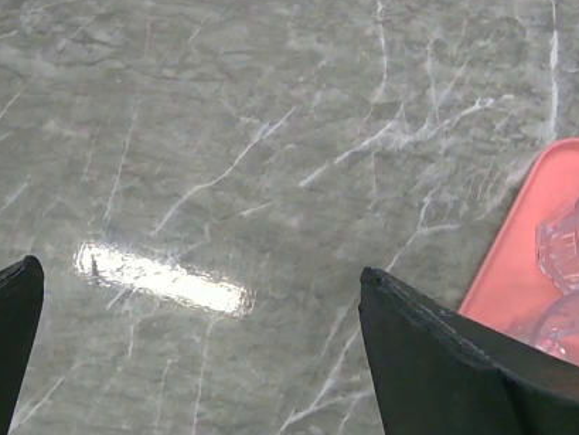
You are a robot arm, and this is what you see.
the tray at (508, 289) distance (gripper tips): 281 mm
